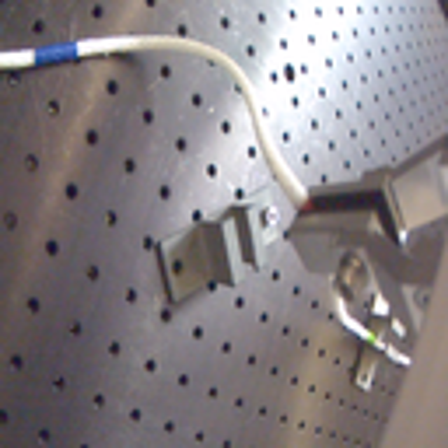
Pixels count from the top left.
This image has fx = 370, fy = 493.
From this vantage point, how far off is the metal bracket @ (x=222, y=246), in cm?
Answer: 21.2
